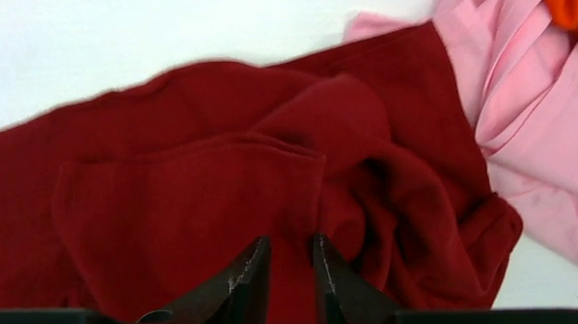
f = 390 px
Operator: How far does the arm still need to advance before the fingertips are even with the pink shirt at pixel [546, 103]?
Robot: 112 millimetres
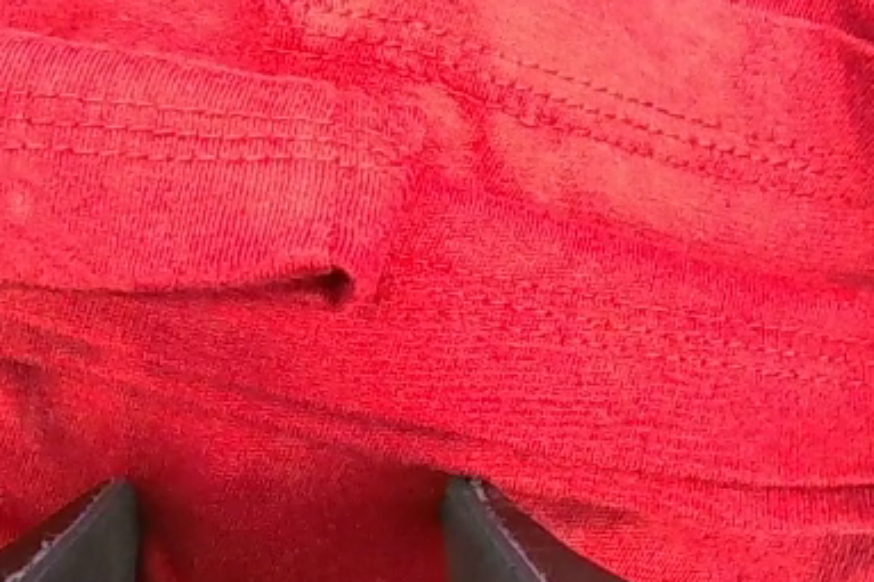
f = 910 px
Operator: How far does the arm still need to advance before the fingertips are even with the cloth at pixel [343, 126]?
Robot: 28 millimetres
